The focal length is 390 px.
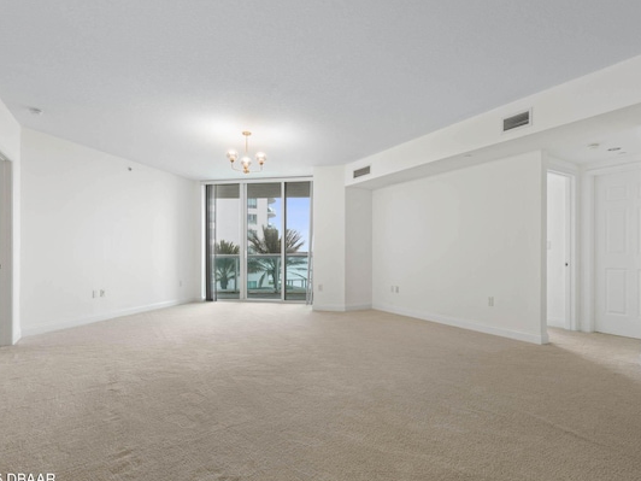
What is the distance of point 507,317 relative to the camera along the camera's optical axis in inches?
193

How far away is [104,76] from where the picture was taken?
363 centimetres

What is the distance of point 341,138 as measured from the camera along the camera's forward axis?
5522 millimetres

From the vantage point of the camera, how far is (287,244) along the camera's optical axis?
8457 mm

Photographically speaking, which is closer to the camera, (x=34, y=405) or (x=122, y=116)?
(x=34, y=405)

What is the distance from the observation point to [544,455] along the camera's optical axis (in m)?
2.01

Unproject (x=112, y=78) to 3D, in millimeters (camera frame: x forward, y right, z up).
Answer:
(3674, -1882, 1468)

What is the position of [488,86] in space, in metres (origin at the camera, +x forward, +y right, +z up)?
(3.67, 1.63, 1.49)

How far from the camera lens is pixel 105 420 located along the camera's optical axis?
8.55 ft

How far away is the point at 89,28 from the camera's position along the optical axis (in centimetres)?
286

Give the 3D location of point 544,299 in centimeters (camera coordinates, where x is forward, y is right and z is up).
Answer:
(453, 271, -72)

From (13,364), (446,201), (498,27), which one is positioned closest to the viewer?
(498,27)

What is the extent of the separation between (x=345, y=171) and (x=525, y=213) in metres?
3.44

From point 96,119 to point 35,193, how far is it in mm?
1506

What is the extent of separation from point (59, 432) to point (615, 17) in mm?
4491

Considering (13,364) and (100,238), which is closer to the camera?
(13,364)

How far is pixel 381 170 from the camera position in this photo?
248 inches

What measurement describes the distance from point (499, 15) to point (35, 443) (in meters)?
3.92

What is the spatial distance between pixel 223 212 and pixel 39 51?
5.71 m

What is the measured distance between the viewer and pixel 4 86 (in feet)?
12.9

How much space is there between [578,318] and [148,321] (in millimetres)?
6483

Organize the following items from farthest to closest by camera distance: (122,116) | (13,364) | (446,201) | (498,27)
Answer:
1. (446,201)
2. (122,116)
3. (13,364)
4. (498,27)

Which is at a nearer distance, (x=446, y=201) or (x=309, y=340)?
(x=309, y=340)
